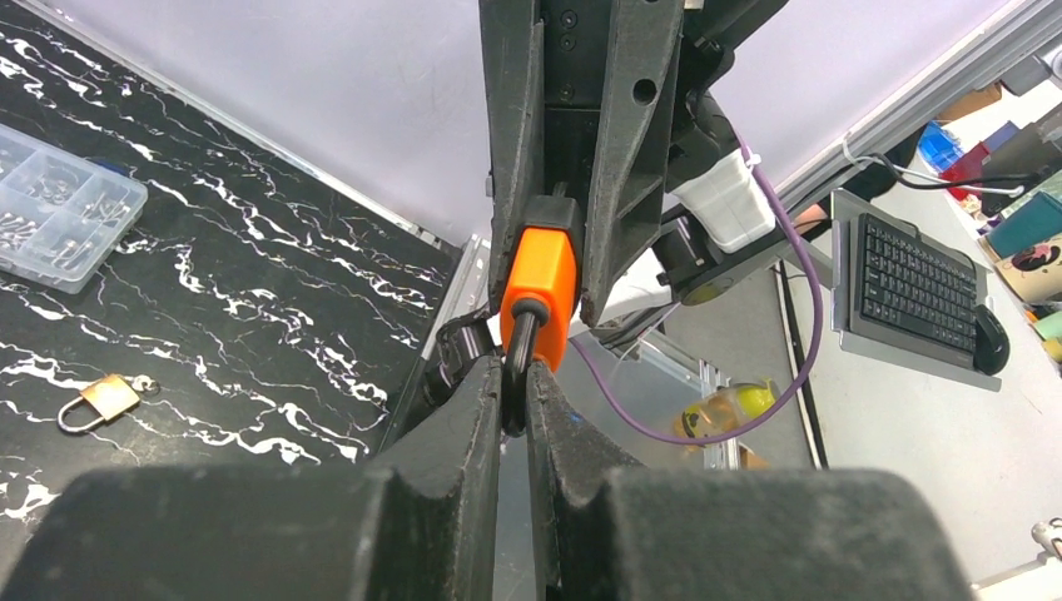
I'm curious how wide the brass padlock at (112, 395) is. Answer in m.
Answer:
Roughly 0.038 m.
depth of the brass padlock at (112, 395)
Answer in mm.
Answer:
Roughly 492 mm.
